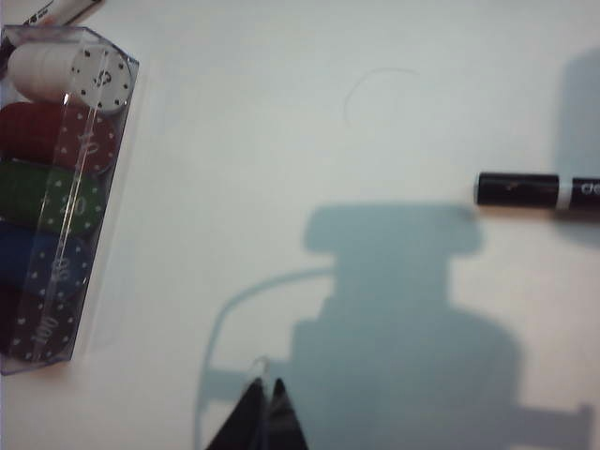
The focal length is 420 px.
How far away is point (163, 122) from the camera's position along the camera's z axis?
27.0 cm

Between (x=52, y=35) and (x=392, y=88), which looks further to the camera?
(x=52, y=35)

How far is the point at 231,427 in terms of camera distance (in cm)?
8.0

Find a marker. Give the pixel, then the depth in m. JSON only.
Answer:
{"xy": [517, 188], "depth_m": 0.180}

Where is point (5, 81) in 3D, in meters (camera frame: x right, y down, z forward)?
(-0.196, -0.094, 0.276)

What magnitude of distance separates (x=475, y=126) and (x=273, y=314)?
0.139 m

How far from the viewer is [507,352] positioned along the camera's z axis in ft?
0.613

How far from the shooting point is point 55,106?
9.99 inches

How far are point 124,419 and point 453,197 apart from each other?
22.8 centimetres

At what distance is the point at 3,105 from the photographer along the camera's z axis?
0.893 ft

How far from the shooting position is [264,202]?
238 millimetres

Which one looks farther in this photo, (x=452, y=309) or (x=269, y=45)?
(x=269, y=45)

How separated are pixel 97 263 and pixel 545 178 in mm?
258

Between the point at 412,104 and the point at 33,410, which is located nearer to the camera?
the point at 412,104

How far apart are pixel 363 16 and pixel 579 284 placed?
168 mm

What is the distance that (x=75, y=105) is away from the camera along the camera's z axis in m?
0.249

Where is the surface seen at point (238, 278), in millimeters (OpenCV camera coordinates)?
(-39, 30, 239)

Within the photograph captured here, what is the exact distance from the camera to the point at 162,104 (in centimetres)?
27.1
